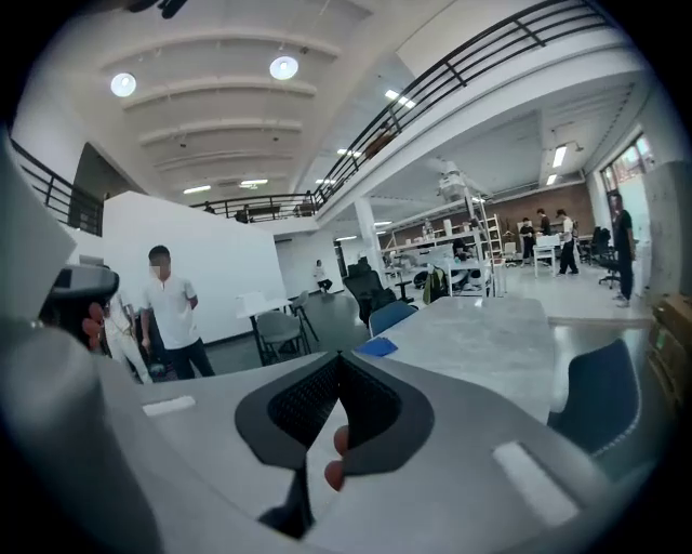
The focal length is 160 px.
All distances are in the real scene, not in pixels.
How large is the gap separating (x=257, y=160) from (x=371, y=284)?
6.699m

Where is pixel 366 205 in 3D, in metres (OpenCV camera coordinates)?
(0.445, -1.351, 3.178)

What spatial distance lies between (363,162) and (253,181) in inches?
212.54

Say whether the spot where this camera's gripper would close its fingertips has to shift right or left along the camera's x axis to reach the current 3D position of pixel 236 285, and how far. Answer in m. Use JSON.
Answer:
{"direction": "left", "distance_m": 2.031}

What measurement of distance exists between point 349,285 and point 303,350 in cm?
111.0

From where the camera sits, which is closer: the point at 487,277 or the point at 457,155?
the point at 487,277

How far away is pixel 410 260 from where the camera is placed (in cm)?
253.7

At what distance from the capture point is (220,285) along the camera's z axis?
2602mm

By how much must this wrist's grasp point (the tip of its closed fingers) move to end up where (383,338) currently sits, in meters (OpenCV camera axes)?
(0.168, 0.221, 0.527)

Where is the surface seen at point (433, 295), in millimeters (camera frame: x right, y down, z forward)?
(934, 258, 1586)

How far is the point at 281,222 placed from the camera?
176.67 inches

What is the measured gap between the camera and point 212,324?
2.496 meters

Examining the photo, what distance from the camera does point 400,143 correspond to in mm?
1904

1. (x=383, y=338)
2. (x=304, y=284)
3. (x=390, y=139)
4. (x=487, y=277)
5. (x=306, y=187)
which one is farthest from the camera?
(x=306, y=187)

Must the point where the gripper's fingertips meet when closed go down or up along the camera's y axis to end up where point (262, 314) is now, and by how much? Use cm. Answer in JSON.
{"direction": "down", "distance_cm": 36.0}

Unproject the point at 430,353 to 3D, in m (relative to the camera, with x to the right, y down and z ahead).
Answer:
(0.301, 0.284, 0.494)

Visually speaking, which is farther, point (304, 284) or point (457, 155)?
point (304, 284)

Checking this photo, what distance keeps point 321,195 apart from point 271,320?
4632mm

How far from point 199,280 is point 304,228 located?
3.205m

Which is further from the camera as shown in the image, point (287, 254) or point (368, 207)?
point (287, 254)

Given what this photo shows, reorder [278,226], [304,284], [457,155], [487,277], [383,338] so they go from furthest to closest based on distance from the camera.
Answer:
[304,284]
[278,226]
[457,155]
[487,277]
[383,338]

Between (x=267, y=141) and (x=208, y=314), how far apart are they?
568.7 cm

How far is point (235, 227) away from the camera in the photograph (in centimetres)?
280.4

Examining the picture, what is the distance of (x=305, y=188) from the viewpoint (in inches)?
292.95

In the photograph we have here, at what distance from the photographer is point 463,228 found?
189.5 centimetres

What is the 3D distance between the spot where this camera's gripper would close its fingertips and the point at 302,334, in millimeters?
1867

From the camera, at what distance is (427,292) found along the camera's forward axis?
5.463 ft
